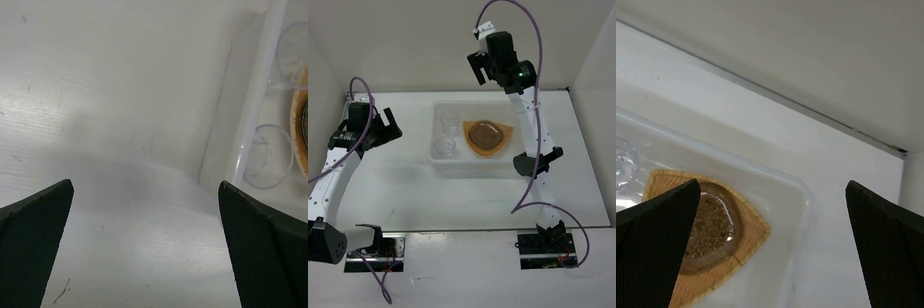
For the plate at (741, 247) versus the spot at (823, 198), the deeper object is the spot at (823, 198).
For the spot at (785, 32) versus the spot at (652, 205), the deeper object is the spot at (785, 32).
For the spot at (873, 76) versus the spot at (809, 82), the deeper object is the spot at (809, 82).
From the viewpoint of this photo, the spot at (773, 48) is 42.7 cm away.
